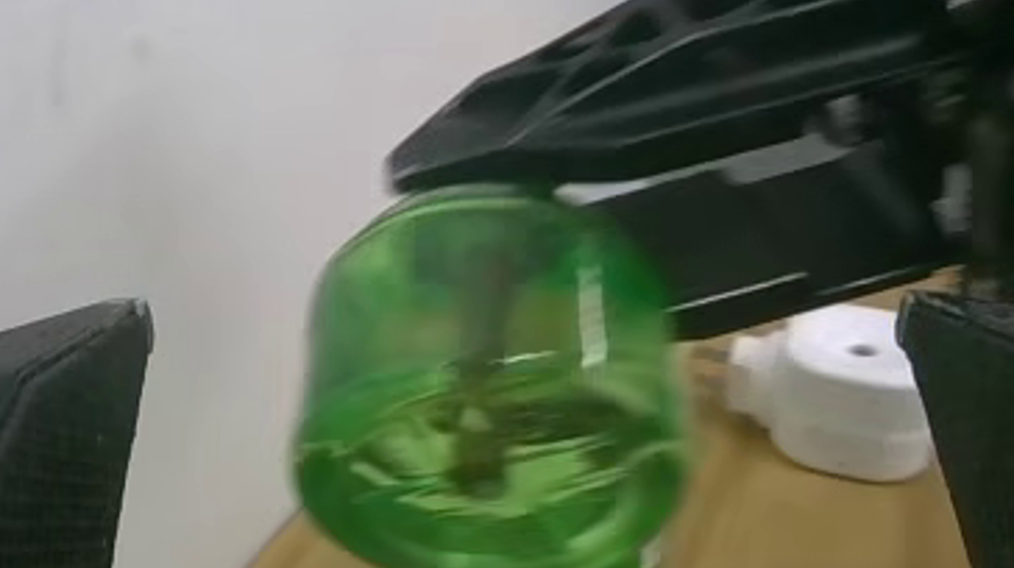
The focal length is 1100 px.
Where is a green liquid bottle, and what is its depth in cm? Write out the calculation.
Pixel: (488, 441)
Opposite edges: (307, 387), (675, 387)
Apparent size = 675 - 307 = 368 px
Real size: about 4.2 cm
Distance from the camera = focal length * real size / apparent size = 1100 * 4.2 / 368 = 12.6 cm
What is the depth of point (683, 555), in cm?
35.1
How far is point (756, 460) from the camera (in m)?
0.39
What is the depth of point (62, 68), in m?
0.25
